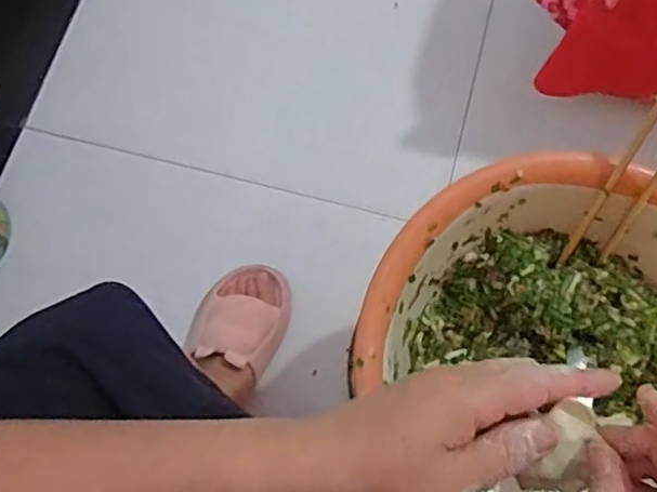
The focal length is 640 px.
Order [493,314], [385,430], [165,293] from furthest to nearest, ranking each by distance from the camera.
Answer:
[165,293] → [493,314] → [385,430]

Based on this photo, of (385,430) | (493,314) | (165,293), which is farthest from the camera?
(165,293)

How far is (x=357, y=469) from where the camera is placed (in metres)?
0.27

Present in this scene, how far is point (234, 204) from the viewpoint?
86.2 cm

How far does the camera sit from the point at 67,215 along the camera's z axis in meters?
0.88

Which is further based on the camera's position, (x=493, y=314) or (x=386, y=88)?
(x=386, y=88)

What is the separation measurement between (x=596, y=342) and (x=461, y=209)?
0.15 meters

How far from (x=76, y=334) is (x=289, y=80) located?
1.949 ft

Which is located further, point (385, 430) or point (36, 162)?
point (36, 162)

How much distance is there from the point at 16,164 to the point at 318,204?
41.5cm

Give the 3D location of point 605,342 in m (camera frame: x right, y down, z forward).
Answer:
(0.206, 0.071, 0.466)

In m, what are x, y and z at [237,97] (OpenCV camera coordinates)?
(-0.128, -0.213, 0.923)

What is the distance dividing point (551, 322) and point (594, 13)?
1.299 feet

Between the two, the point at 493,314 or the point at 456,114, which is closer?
the point at 493,314

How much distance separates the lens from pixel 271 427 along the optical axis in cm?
29.9

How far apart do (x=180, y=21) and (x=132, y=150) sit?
8.29 inches

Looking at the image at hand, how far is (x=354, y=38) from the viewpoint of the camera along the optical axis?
93.2 centimetres

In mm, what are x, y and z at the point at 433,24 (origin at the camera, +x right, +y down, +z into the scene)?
(155, -326, 924)

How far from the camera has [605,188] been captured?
0.44 meters

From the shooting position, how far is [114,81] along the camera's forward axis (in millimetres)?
933

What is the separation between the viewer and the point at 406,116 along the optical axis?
893 mm

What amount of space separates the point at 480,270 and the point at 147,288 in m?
0.51

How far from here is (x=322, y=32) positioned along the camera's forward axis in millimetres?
939
